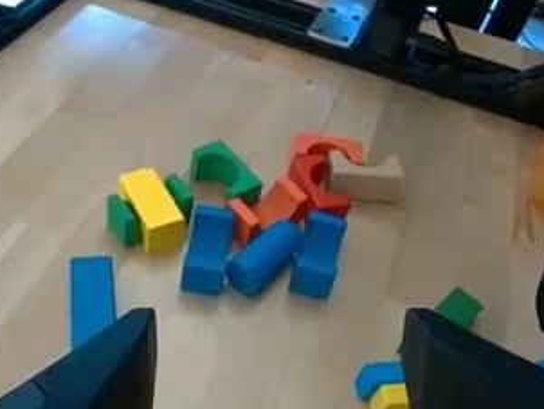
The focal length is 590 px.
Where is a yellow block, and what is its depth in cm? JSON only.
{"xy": [141, 186], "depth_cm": 44.8}
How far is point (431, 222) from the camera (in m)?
0.502
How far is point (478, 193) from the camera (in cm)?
53.5
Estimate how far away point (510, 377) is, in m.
0.076
